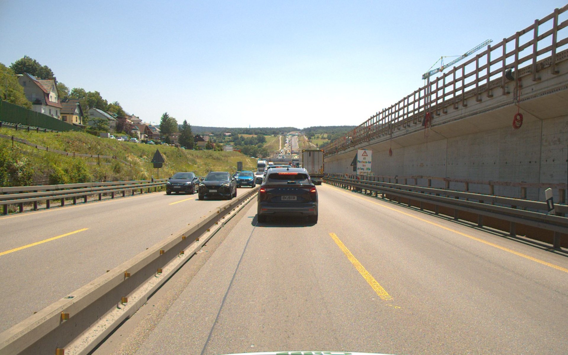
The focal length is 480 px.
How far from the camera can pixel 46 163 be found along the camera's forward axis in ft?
75.5

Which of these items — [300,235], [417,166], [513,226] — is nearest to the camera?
[300,235]

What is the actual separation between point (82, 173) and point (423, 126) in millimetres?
19832

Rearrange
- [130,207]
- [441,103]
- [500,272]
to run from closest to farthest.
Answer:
[500,272]
[130,207]
[441,103]

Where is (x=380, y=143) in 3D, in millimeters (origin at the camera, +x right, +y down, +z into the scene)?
(8126, -2647, 42400)

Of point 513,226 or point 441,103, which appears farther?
point 441,103

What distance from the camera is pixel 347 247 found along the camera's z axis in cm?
968

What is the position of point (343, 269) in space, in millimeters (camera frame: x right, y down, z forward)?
(890, 1454, 7711)

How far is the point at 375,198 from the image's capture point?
27.0m

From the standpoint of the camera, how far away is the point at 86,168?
1065 inches

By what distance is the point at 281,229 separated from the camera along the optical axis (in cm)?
1251

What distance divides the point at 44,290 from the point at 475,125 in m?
20.4

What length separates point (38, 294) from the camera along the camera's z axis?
602cm

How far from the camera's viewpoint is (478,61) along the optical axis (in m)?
20.2

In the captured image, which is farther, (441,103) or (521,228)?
(441,103)

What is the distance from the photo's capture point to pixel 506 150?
66.1ft

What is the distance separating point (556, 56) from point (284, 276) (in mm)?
12075

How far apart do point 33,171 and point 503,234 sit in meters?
19.0

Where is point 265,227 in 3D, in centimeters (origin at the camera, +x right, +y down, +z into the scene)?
(-64, 137, 1291)

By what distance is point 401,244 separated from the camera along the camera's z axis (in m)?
10.2

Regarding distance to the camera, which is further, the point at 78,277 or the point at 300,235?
the point at 300,235

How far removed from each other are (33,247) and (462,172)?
2104 centimetres

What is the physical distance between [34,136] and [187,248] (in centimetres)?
3199
